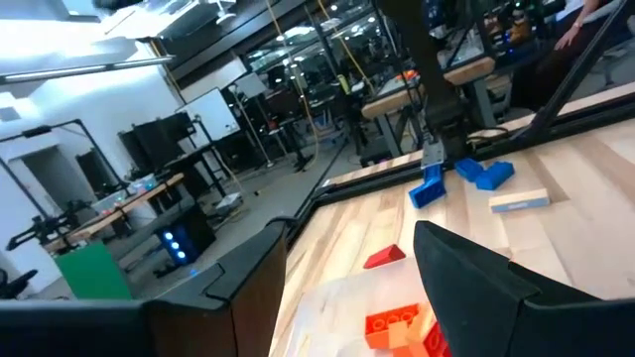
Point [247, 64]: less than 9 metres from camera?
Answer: Yes.
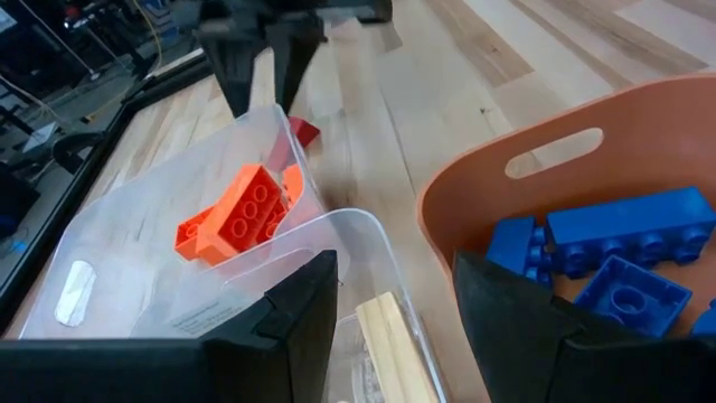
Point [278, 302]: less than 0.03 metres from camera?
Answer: No.
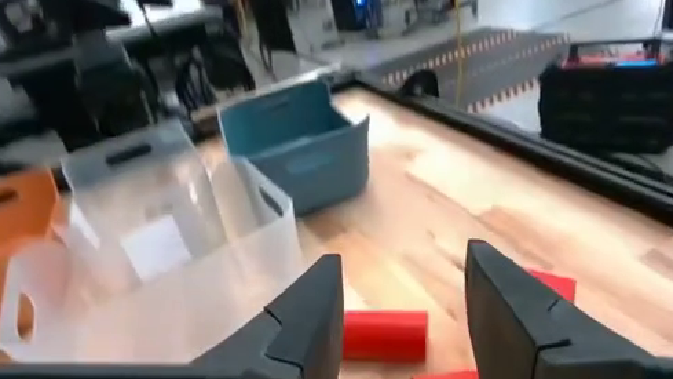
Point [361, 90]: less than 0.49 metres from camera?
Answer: No.
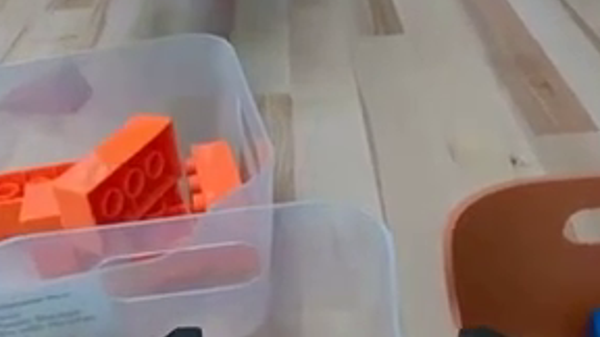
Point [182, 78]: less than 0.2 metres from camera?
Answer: No.
